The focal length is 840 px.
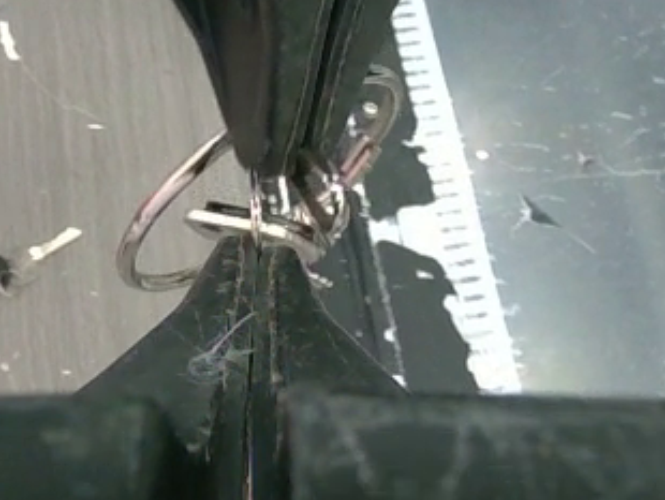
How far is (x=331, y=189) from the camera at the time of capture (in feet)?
0.514

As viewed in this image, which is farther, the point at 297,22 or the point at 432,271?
the point at 432,271

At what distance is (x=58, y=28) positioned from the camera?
0.555 metres

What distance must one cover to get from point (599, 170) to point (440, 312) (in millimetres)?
141

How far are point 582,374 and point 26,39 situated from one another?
1.376 ft

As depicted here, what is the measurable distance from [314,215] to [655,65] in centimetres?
48.6

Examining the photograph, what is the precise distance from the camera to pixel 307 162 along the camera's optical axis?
15.6 centimetres

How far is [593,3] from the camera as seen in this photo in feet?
1.911

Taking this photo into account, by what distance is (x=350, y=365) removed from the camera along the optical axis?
91mm

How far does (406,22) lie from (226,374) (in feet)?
1.695

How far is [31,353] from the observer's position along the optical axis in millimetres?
505

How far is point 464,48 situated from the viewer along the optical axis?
1.868 ft

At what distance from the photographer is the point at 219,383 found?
0.084 meters

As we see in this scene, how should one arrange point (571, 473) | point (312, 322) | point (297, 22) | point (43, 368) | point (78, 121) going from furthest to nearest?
point (78, 121), point (43, 368), point (297, 22), point (312, 322), point (571, 473)

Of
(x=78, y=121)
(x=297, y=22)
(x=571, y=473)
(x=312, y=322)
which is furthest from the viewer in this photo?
(x=78, y=121)

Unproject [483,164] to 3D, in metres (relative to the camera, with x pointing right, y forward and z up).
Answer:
(0.097, 0.550, 0.056)

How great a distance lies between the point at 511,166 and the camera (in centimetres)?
55.1

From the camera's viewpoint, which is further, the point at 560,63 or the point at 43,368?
the point at 560,63

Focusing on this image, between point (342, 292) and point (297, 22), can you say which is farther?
point (342, 292)

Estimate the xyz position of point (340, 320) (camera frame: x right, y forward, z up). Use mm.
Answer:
(4, 523, -42)

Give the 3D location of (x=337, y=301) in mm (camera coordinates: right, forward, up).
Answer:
(2, 525, -31)

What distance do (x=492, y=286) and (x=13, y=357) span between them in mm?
295

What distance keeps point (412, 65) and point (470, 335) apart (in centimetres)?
18.2
